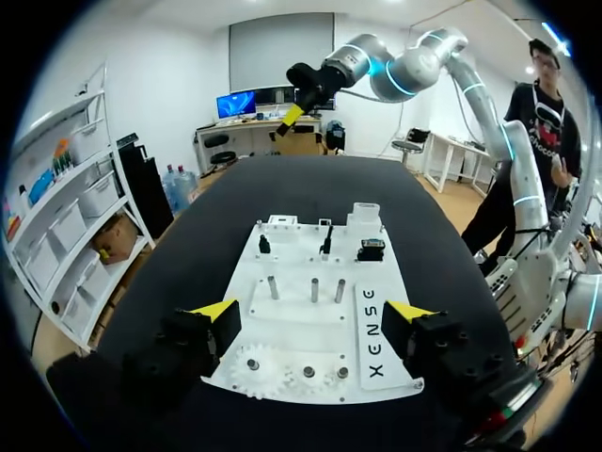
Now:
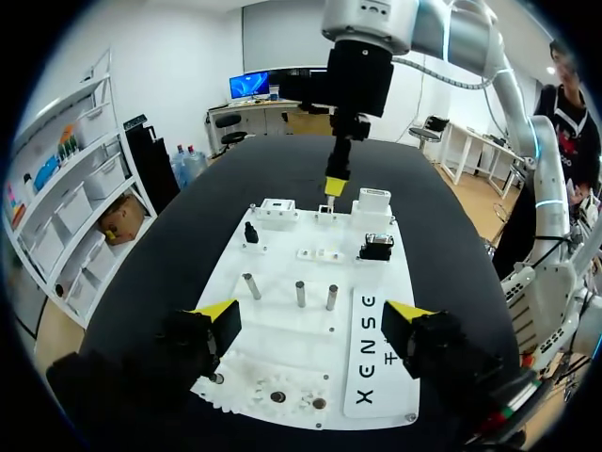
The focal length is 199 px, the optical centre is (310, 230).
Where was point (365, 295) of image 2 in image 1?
[365, 289]
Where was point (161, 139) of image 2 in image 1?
[152, 159]
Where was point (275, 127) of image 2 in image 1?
[261, 146]
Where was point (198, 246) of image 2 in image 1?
[211, 258]
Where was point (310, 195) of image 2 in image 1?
[309, 210]
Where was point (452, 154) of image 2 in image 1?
[435, 164]
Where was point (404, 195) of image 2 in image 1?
[392, 206]
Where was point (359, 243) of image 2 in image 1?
[356, 248]
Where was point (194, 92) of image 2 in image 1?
[183, 112]
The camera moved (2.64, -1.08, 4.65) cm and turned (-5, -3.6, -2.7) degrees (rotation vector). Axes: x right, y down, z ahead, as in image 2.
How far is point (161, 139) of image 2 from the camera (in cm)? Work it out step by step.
Same point in image 1: (152, 159)
Lens distortion: too large to triangulate
Depth by eye: about 119.2 cm
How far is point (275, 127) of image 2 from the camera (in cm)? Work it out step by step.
Same point in image 1: (261, 146)
Lens distortion: too large to triangulate
Depth by eye: about 259.5 cm
